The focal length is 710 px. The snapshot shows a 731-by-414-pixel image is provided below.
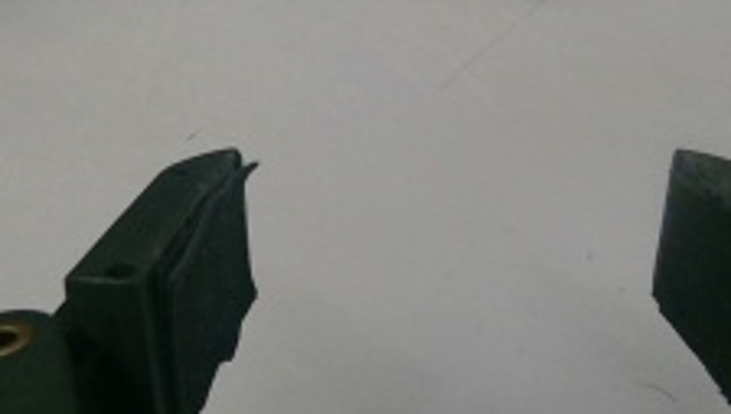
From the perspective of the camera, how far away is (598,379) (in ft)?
0.484

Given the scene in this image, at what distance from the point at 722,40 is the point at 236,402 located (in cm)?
19.3

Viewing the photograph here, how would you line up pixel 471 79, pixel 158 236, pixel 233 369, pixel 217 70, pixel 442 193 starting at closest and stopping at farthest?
1. pixel 158 236
2. pixel 233 369
3. pixel 442 193
4. pixel 471 79
5. pixel 217 70

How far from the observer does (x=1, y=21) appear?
32.3cm

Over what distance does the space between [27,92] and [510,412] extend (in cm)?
21.9

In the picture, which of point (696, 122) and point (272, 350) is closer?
point (272, 350)

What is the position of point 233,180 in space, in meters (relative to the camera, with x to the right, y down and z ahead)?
(-0.017, -0.003, 0.094)

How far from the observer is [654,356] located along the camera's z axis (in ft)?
0.490

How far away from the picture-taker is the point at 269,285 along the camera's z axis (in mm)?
181

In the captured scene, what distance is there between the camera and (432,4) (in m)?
0.278

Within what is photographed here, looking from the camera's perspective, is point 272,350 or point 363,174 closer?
point 272,350

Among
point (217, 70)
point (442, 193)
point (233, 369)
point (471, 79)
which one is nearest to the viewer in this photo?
point (233, 369)

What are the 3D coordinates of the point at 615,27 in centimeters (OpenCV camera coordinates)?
(8.9, -6.4, 24.6)

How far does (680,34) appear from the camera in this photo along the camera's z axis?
0.777ft

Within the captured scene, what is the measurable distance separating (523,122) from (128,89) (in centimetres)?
14.4

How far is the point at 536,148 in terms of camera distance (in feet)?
0.670

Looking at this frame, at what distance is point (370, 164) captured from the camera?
210 mm

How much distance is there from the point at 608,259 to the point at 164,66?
0.181 metres

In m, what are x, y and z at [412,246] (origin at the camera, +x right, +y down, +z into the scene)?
(0.012, 0.010, 0.184)

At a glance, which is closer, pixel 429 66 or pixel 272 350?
pixel 272 350

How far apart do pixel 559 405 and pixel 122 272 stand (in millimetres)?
102

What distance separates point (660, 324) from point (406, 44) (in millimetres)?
144

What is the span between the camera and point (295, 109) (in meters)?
0.238
